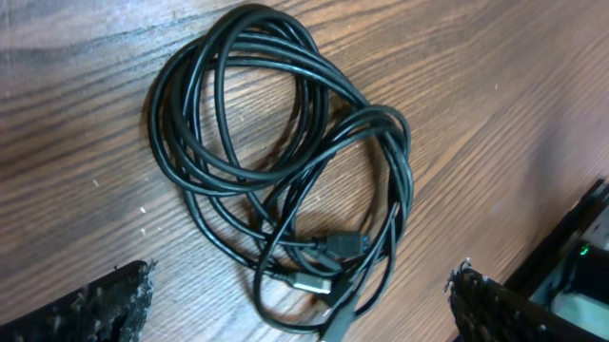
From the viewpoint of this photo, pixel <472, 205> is 29 cm away.
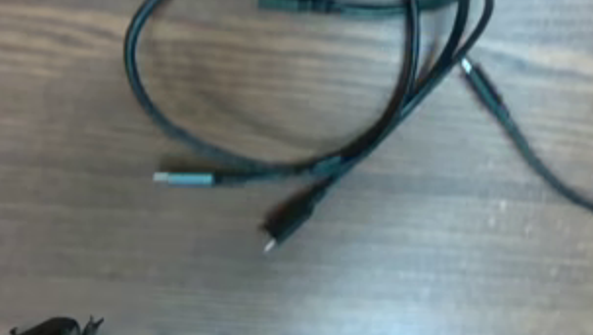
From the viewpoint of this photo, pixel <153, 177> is 33 cm away.
